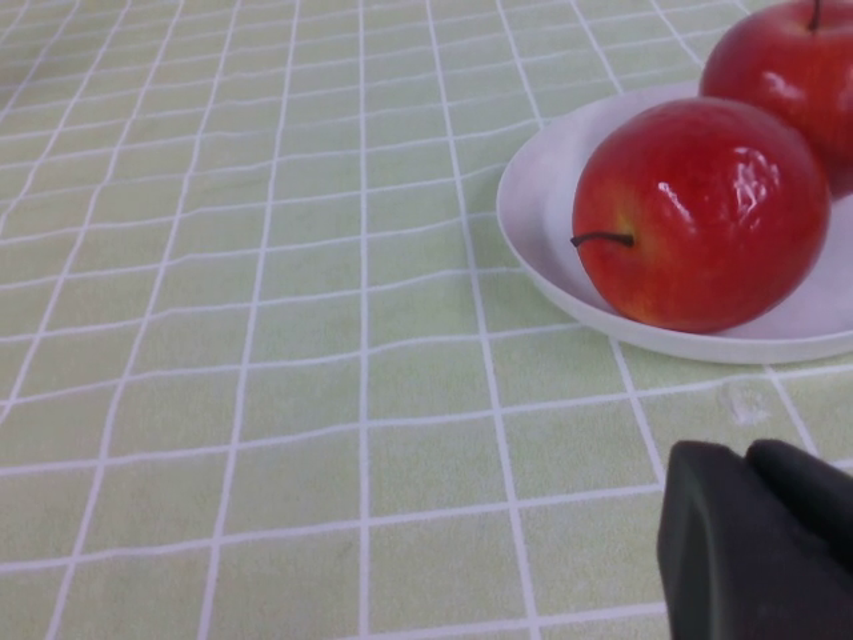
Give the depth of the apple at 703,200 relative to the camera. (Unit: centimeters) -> 25.0 cm
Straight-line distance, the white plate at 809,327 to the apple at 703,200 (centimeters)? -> 7.9 cm
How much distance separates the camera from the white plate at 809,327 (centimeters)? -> 29.4 cm
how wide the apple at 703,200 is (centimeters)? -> 8.2 cm
